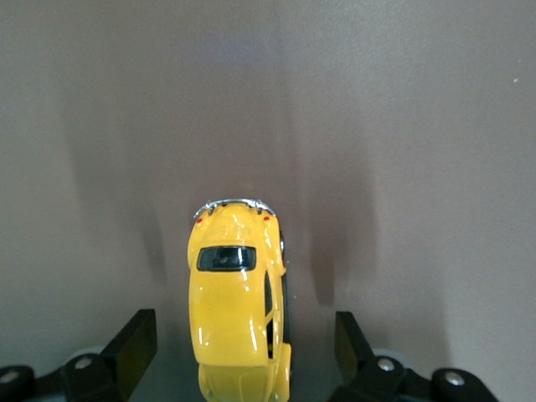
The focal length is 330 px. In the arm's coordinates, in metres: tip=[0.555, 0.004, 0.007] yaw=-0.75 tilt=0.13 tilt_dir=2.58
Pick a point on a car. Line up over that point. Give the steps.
Car: pixel (239, 302)
Going straight down, the gripper lands at: (248, 320)
Offset right in the picture: about 0.002 m
Offset up in the picture: about 0.023 m
Picture right, in the arm's axes = (cos(yaw), sin(yaw)) = (cos(-0.75), sin(-0.75)) = (0.732, -0.682)
Picture up, in the arm's axes = (-sin(yaw), cos(yaw)) = (0.682, 0.732)
Move = offset right * picture right + offset up * picture up = 0.002 * (0.732, -0.682) + 0.023 * (0.682, 0.732) = (0.017, 0.015) m
Goal = tip + move = (0.555, 0.004) + (0.017, 0.015) = (0.572, 0.019) m
Distance to move = sqrt(0.017^2 + 0.015^2) = 0.023 m
Lined up before the move (within 0.02 m)? 0.023 >= 0.02, so no
